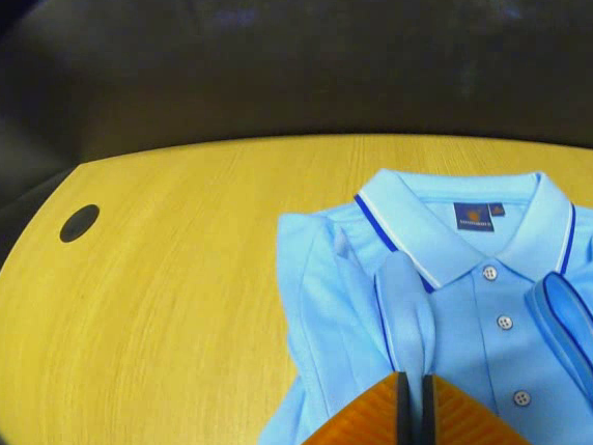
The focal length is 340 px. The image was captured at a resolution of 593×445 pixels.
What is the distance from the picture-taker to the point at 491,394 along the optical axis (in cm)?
10.6

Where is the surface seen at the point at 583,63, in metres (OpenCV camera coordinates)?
(0.232, -0.177, 0.181)

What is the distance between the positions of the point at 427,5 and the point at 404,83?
0.086m

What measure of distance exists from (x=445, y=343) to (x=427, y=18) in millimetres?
269

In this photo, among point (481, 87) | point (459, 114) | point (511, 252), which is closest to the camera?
point (511, 252)

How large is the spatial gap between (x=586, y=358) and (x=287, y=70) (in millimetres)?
314

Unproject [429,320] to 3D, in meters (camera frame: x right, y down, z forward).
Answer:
(0.060, 0.052, 0.138)

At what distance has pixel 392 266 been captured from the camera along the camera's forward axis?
0.167 m

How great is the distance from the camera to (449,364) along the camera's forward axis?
0.125 metres

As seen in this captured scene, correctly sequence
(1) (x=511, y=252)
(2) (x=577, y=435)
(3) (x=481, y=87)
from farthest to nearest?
(3) (x=481, y=87), (1) (x=511, y=252), (2) (x=577, y=435)

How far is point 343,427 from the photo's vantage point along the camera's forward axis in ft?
0.297

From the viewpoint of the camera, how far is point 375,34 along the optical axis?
9.05 inches

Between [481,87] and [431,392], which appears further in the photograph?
[481,87]

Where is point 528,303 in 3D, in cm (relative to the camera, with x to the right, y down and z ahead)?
(11.4, 4.7, 13.1)

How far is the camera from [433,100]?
0.873 feet

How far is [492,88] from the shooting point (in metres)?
0.240

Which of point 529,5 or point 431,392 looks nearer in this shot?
point 431,392

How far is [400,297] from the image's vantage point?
0.148 metres

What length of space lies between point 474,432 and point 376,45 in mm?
295

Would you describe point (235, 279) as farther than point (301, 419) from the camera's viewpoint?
Yes

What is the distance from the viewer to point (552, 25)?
0.171 meters

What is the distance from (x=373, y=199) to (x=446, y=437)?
16.3 centimetres

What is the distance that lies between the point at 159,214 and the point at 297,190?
118mm
